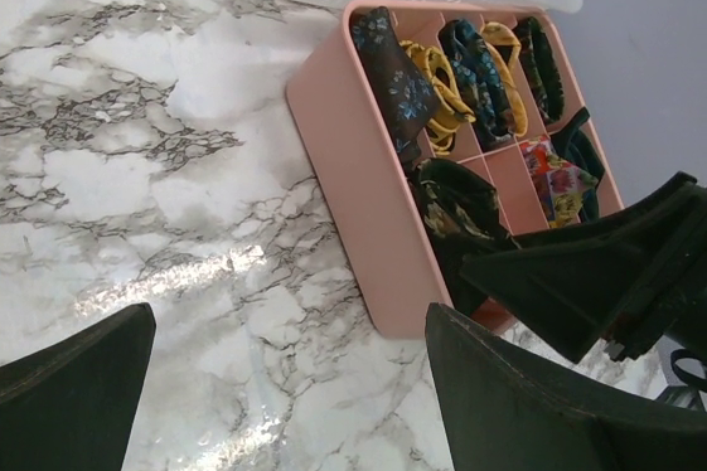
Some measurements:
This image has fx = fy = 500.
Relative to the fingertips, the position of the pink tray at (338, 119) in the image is higher.
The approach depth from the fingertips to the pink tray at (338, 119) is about 19.5 centimetres.
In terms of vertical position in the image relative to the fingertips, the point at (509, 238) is further up.
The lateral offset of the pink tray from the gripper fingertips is 2.7 centimetres to the right.
